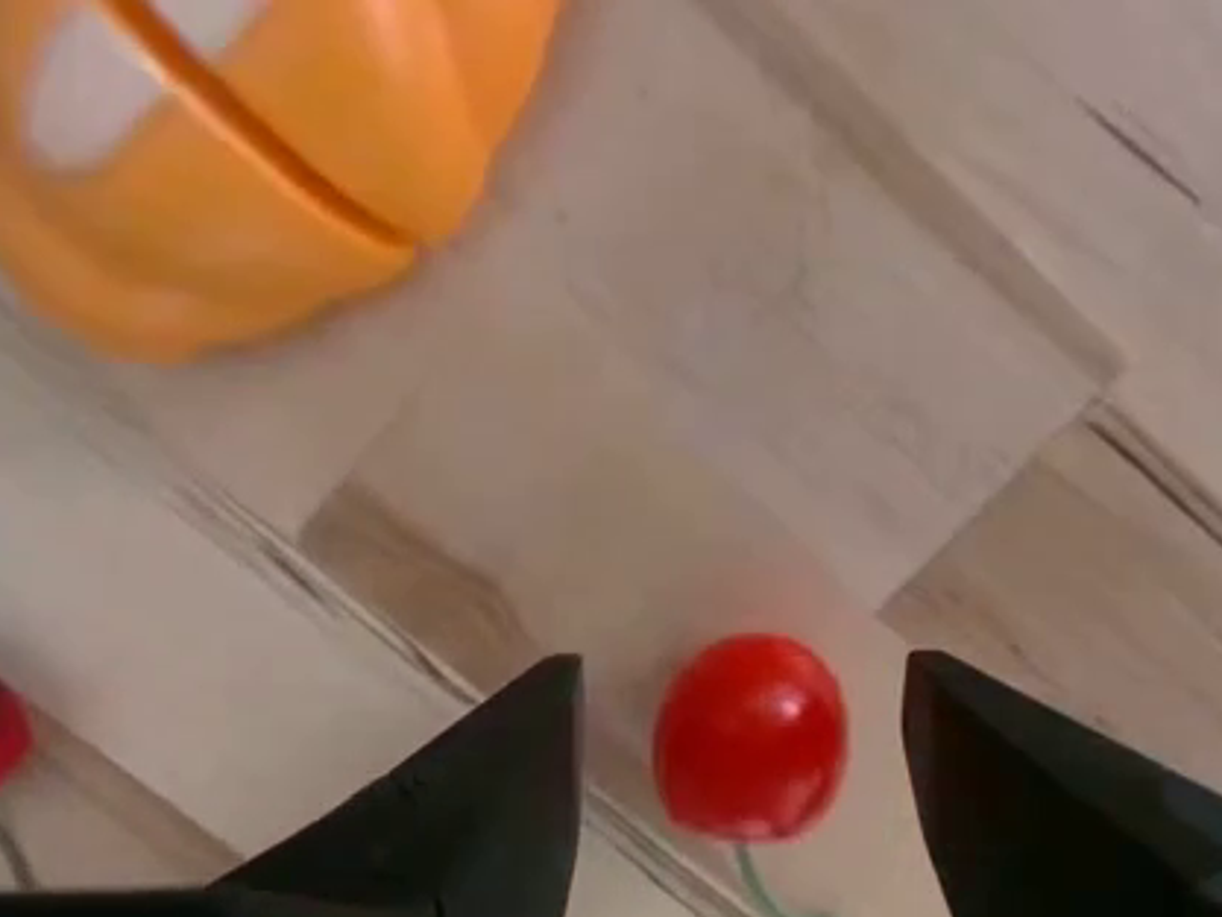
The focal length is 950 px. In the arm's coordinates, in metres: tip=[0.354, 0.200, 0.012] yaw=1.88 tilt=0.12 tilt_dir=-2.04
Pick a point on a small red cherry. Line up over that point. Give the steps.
Small red cherry: pixel (754, 730)
Going straight down, the gripper lands at: (758, 690)
Error right in the picture: about 0.000 m
Error up in the picture: about -0.004 m
Picture right, in the arm's axes = (cos(yaw), sin(yaw)) = (cos(1.88), sin(1.88)) = (-0.304, 0.953)
Picture up, in the arm's axes = (-sin(yaw), cos(yaw)) = (-0.953, -0.304)
Move = error right * picture right + error up * picture up = 0.000 * (-0.304, 0.953) + (-0.004) * (-0.953, -0.304) = (0.004, 0.001) m
New position = tip + move = (0.354, 0.200) + (0.004, 0.001) = (0.358, 0.201) m
Distance to move = sqrt(0.004^2 + 0.001^2) = 0.004 m
Already lined up (within 0.02 m)? 0.004 < 0.02, so yes
